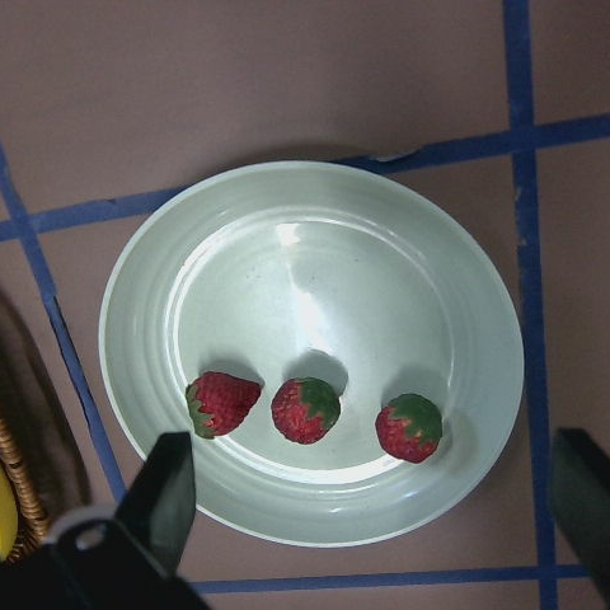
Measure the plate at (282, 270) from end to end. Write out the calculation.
Real size ≈ 19.3 cm
Endpoints: (101, 353), (521, 353)
Size in the image = 521 − 101 = 420 px
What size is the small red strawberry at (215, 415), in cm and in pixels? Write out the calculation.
Real size ≈ 3.1 cm
Endpoints: (209, 438), (228, 376)
Size in the image = √((228 − 209)² + (438 − 376)²) = 65 px
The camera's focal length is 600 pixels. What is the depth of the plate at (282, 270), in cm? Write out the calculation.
Distance from the camera = focal length × real size / size in the image = 600 × 19.3 / 420 = 27.6 cm
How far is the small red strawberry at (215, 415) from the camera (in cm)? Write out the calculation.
Distance from the camera = focal length × real size / size in the image = 600 × 3.1 / 65 = 28.6 cm
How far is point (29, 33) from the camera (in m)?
0.26
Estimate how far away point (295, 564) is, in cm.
35.3
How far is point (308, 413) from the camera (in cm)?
27.5
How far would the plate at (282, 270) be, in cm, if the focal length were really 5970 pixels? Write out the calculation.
Distance from the camera = focal length × real size / size in the image = 5970 × 19.3 / 420 = 274.3 cm
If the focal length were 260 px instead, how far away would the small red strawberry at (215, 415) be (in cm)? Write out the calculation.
Distance from the camera = focal length × real size / size in the image = 260 × 3.1 / 65 = 12.4 cm
